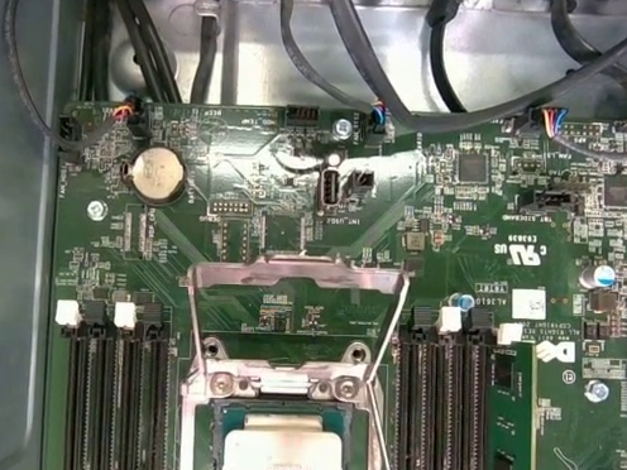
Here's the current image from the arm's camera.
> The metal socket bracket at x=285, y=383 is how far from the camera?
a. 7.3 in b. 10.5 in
a
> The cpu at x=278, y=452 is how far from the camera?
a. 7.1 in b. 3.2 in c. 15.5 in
a
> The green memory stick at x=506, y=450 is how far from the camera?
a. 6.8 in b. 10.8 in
a
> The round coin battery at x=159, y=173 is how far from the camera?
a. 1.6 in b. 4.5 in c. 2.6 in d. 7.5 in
d
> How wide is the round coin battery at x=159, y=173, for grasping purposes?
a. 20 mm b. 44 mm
a
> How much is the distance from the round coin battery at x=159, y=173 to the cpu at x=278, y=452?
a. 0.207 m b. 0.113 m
b
